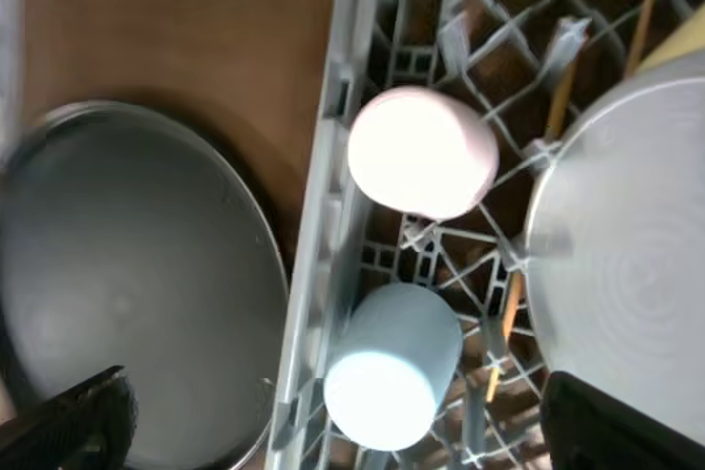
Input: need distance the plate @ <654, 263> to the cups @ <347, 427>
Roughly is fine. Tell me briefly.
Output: Around 0.16 meters, point to point.
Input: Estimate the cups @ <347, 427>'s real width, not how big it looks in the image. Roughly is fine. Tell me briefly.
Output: I'd put it at 0.06 meters.
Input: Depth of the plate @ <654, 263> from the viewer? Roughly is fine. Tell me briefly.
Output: It's roughly 0.17 meters from the lens.
